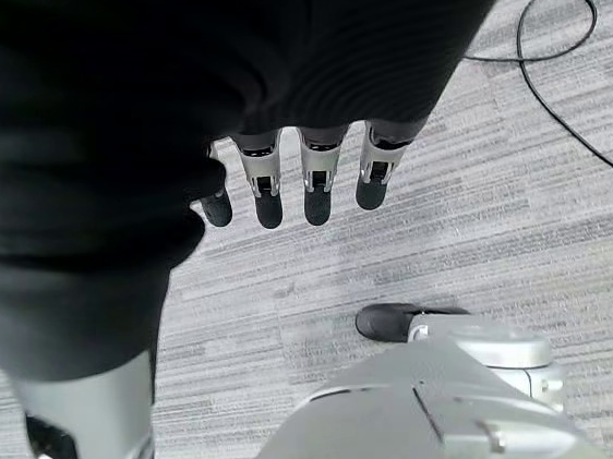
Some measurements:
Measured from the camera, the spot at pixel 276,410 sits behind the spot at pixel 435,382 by 529 mm.
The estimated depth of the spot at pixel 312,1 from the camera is 58 mm.
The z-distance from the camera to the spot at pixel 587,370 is 532 mm.
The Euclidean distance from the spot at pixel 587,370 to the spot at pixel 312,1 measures 686 mm.
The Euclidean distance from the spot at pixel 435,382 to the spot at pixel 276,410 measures 622 mm.
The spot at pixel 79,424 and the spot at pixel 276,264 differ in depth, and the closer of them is the spot at pixel 79,424.
